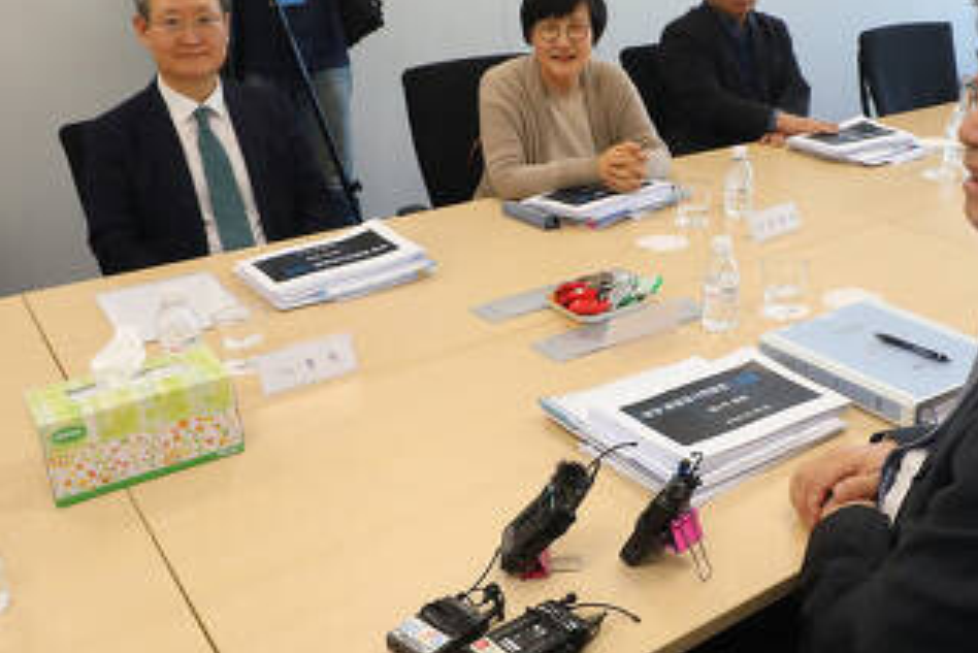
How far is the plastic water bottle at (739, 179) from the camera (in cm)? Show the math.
Endpoints: (739, 145), (739, 222)
Actual size ≈ 20.1 cm
Size in the image = 222 - 145 = 77 px
Focal length ≈ 1050 px
Depth = focal length × actual size / size in the image = 1050 × 20.1 / 77 = 274.1 cm
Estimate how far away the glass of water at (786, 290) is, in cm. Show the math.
Endpoints: (786, 258), (786, 323)
Actual size ≈ 13.3 cm
Size in the image = 323 - 258 = 65 px
Depth = focal length × actual size / size in the image = 1050 × 13.3 / 65 = 214.8 cm
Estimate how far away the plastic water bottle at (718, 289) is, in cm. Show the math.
Endpoints: (722, 234), (720, 333)
Actual size ≈ 18.9 cm
Size in the image = √((722 - 720)² + (333 - 234)²) = 99 px
Depth = focal length × actual size / size in the image = 1050 × 18.9 / 99 = 200.5 cm
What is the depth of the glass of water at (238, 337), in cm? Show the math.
Endpoints: (238, 302), (238, 372)
Actual size ≈ 13.8 cm
Size in the image = 372 - 302 = 70 px
Depth = focal length × actual size / size in the image = 1050 × 13.8 / 70 = 207.0 cm
